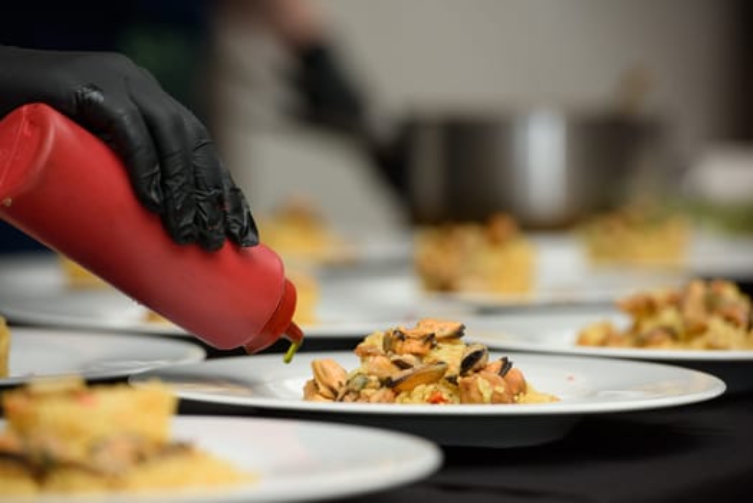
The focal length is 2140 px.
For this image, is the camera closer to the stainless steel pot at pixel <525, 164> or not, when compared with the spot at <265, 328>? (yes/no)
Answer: no
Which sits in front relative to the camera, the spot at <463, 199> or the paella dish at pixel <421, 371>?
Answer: paella dish at pixel <421, 371>
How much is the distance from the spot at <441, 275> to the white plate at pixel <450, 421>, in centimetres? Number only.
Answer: 90.0
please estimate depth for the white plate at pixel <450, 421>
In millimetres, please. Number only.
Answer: 980
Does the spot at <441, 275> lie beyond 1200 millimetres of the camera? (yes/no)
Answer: yes
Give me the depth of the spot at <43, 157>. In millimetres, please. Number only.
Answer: 959
